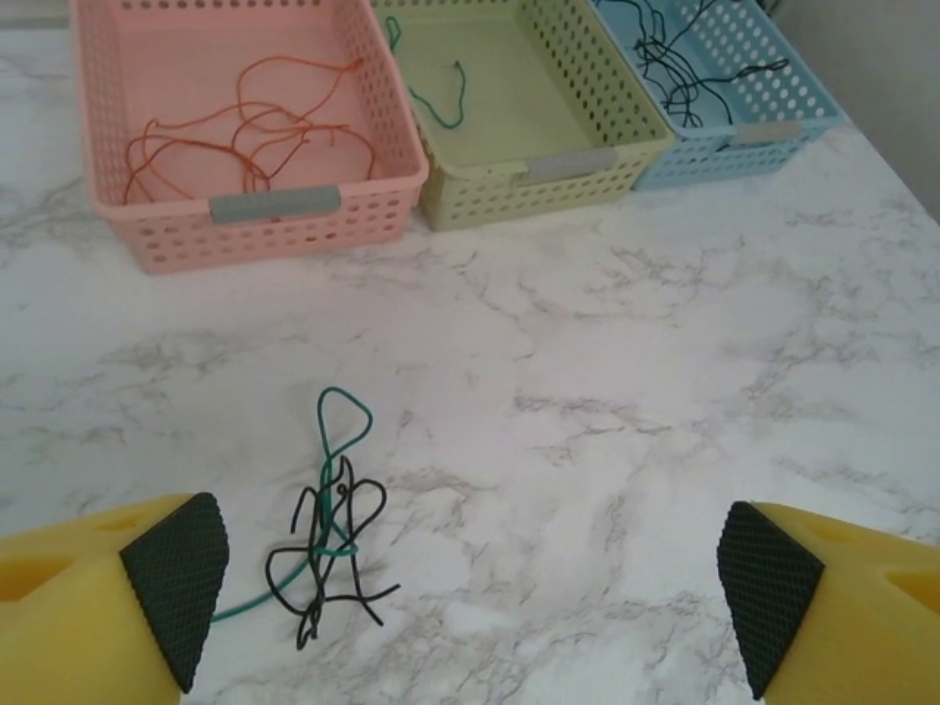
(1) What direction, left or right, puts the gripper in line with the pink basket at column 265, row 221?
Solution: left
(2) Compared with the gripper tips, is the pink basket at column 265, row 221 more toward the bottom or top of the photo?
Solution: top
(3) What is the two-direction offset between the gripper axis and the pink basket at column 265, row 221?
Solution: left 14.3 centimeters / down 3.9 centimeters
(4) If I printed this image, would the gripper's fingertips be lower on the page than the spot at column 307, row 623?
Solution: no
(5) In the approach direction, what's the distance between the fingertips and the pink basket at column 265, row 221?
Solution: about 30.7 centimeters
